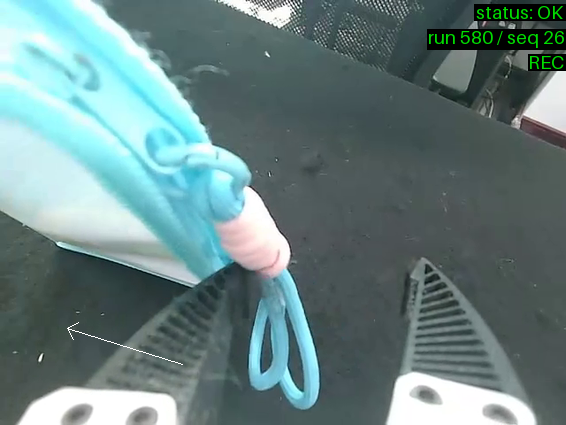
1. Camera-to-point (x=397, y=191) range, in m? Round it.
0.31 m
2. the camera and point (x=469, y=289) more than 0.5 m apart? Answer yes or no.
No
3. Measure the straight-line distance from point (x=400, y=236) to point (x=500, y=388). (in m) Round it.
0.21 m
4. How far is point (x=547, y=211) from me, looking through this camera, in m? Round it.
0.32 m
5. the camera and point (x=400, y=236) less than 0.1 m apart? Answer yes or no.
No
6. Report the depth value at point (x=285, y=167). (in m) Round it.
0.31 m
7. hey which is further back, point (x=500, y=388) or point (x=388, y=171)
Point (x=388, y=171)
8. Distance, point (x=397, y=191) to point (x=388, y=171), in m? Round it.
0.02 m
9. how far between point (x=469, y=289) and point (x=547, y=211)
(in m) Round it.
0.11 m
